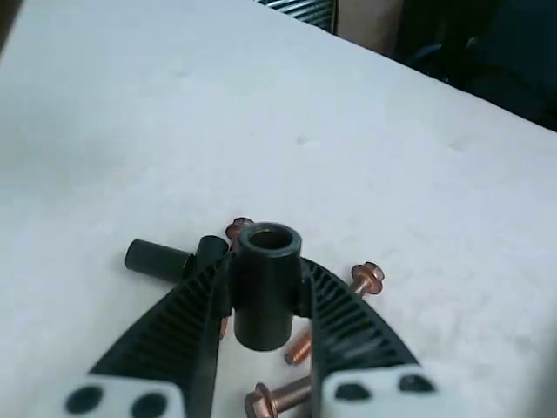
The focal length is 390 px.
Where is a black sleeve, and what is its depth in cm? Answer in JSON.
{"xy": [264, 304], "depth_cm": 12.4}
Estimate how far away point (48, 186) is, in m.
0.273
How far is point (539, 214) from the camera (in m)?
0.302
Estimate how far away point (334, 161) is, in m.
0.320
